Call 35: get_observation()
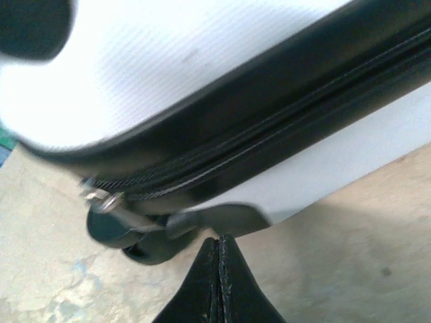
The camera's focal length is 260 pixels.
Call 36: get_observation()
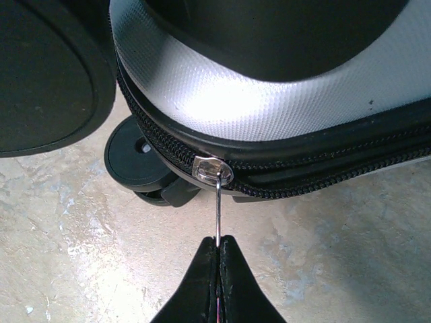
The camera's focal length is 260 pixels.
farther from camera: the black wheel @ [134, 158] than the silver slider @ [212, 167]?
yes

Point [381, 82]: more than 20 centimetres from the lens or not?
no

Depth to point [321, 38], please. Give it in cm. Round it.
6 centimetres

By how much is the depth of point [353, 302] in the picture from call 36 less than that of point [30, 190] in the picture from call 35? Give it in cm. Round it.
12 centimetres

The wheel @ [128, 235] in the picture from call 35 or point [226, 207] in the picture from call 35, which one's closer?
point [226, 207] in the picture from call 35

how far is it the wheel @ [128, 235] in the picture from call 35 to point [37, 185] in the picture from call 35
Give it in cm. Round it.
20 centimetres

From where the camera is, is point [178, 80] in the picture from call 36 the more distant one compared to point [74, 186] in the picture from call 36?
no

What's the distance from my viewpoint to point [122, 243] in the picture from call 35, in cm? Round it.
14 centimetres

